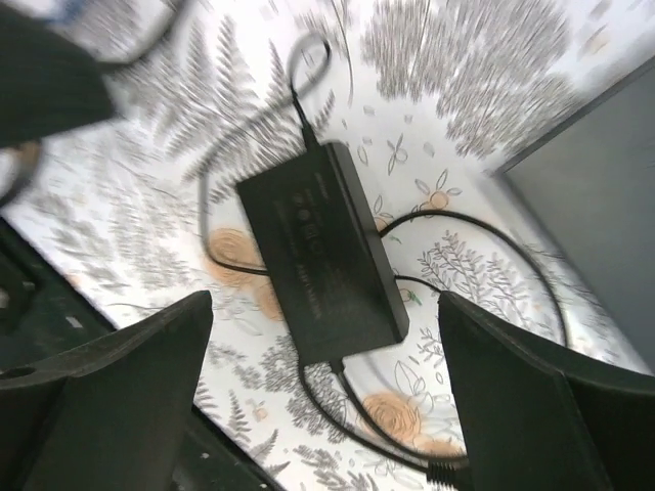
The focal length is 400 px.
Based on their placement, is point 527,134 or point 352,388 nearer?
point 527,134

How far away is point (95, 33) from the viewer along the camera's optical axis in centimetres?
24.6

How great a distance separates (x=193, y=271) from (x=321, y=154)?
0.440 ft

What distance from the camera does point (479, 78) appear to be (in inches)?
7.76

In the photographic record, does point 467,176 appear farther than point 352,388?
No

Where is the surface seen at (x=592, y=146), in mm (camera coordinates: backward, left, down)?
(-170, -113, -44)

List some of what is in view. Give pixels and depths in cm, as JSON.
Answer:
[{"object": "adapter", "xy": [322, 256], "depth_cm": 19.9}]

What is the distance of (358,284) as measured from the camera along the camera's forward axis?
0.197 meters

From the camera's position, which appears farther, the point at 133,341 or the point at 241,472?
the point at 241,472

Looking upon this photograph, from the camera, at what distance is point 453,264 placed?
22.4 centimetres

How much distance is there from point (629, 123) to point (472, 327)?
4.85 inches

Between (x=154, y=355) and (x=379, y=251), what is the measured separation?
0.435 ft

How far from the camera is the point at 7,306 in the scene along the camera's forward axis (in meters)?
0.326

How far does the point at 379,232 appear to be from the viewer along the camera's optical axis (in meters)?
0.230

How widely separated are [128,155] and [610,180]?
270 mm

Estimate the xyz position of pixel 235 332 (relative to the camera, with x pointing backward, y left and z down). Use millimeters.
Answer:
(-276, 63, 57)

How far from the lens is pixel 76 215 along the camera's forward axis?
11.28 inches

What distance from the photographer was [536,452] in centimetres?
7.9
